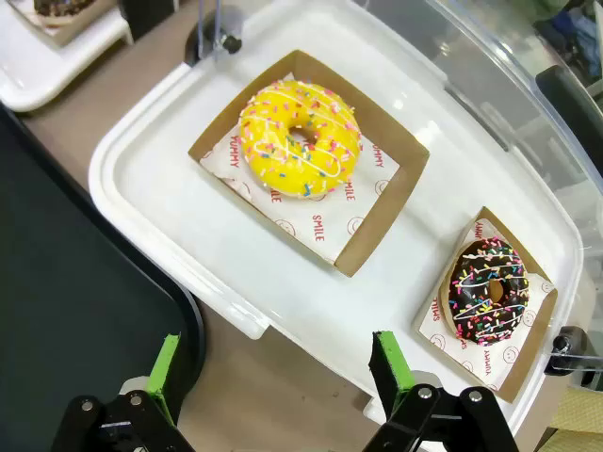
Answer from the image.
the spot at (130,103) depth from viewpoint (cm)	24.2
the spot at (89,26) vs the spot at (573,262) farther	spot at (573,262)
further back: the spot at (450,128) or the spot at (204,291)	spot at (450,128)
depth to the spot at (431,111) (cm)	29.4
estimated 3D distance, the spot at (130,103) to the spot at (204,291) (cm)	16.5
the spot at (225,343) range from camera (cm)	23.2
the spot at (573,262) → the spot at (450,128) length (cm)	22.0
